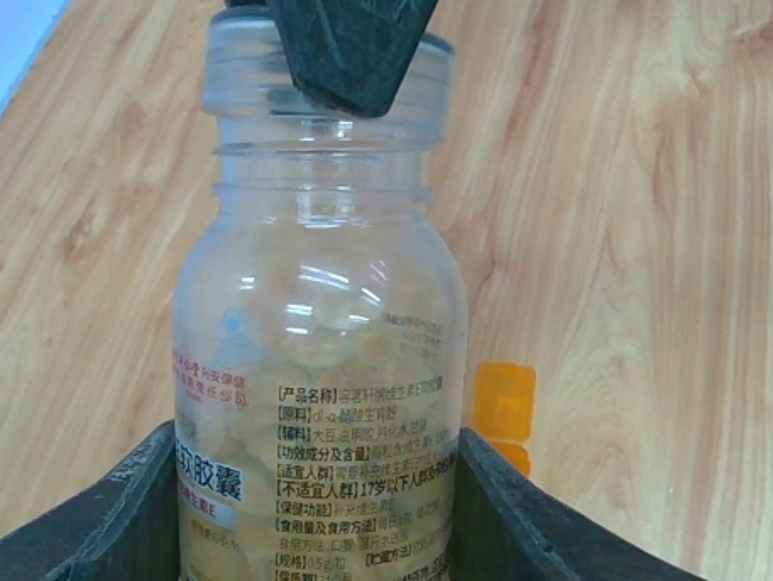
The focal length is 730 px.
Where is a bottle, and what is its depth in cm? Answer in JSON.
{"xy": [317, 312], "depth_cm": 10.1}
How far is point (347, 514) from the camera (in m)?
0.108
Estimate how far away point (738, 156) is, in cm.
42.0
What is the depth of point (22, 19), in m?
0.685
